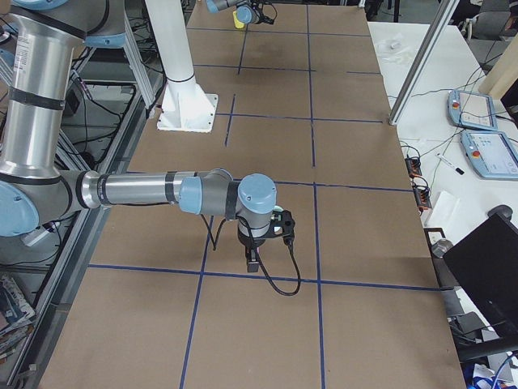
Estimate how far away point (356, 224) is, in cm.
112.8
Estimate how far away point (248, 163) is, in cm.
130.4
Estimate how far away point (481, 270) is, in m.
0.845
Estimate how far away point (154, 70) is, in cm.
133.0
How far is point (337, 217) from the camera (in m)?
1.148
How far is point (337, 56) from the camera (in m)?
1.786
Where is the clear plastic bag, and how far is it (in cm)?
(395, 50), 194.9 cm
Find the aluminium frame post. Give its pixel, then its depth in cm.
(444, 14), 101.8 cm
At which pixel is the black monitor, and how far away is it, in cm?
(486, 261), 82.1 cm
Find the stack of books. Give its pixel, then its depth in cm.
(17, 314), 152.3 cm
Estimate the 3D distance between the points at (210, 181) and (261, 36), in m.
1.624
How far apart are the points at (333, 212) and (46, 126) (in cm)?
93.7
